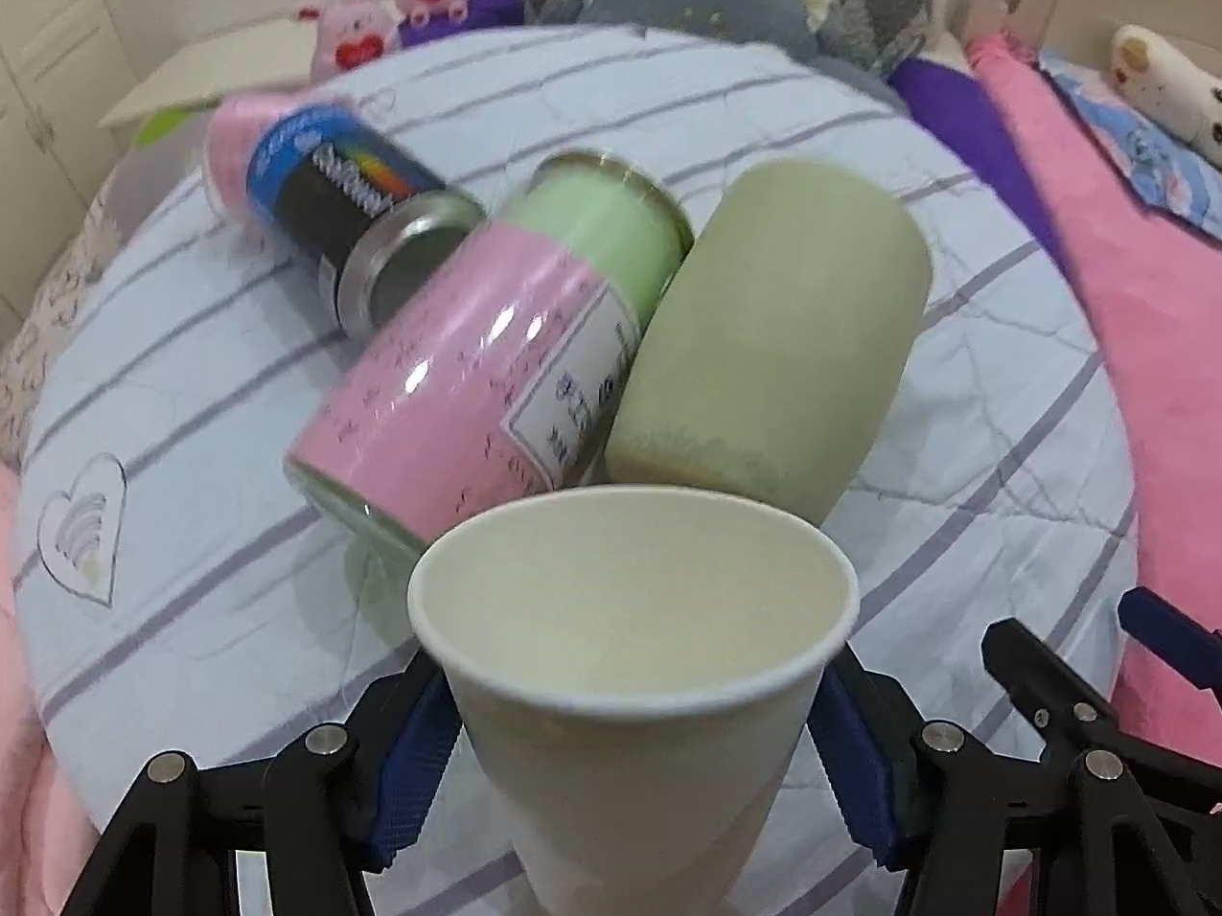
the pink-labelled jar seen at x=477, y=402 width (m): 0.06
camera-nearest of the white paper cup and the pink-labelled jar seen at x=477, y=402: white paper cup
